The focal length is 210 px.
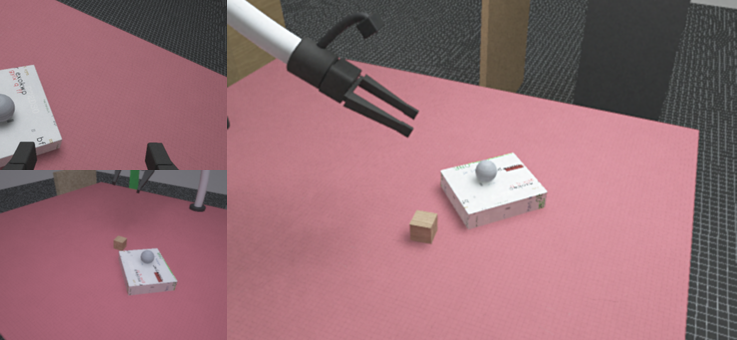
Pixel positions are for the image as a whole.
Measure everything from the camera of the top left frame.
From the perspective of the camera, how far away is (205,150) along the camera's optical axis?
0.454 m

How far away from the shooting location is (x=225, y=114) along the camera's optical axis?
536 millimetres

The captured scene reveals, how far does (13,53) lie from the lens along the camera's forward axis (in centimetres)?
45.2

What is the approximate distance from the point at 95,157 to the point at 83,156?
2.1 centimetres

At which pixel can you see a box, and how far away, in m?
(3, 136), 0.302 m

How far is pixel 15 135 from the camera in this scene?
1.013 feet

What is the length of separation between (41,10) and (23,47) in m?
0.148

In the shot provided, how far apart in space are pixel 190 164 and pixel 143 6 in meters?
2.303

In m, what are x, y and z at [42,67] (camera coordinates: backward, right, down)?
(-0.454, -0.154, -0.038)

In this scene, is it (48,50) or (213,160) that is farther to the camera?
(48,50)

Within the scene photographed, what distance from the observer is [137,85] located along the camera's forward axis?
50.7 centimetres

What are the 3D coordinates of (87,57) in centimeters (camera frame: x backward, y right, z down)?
(-51.3, -6.4, -6.6)

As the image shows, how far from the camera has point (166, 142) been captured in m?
0.436

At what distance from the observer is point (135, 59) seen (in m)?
0.559

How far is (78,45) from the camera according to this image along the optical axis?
0.528 metres

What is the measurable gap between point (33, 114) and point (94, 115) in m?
0.127
